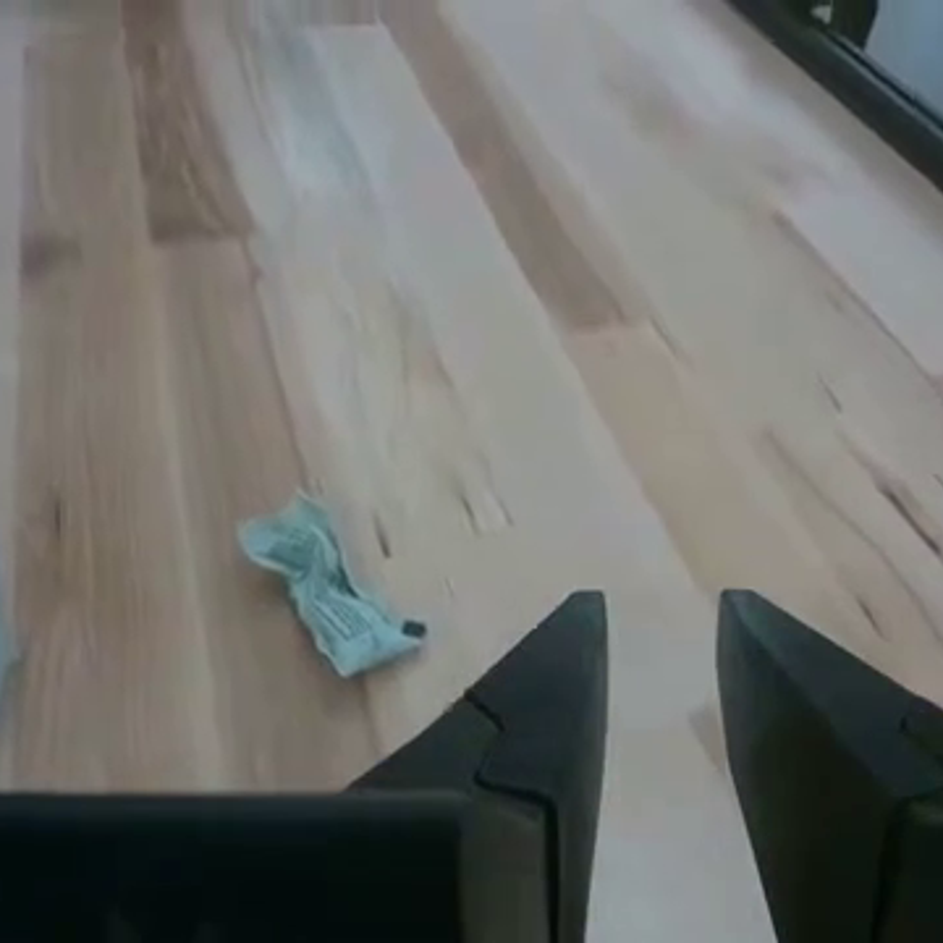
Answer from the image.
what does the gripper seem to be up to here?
it looks like it's about to pick something up off the wooden surface.

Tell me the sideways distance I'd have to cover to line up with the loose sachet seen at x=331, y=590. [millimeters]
77 mm to the left

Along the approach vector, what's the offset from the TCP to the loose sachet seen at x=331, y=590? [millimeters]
103 mm

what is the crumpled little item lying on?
it's lying on a wooden surface.

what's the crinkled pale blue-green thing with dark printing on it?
a small crumpled packet

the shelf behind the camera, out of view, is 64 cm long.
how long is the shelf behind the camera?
the shelf is 64 cm long.

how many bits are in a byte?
eight bits

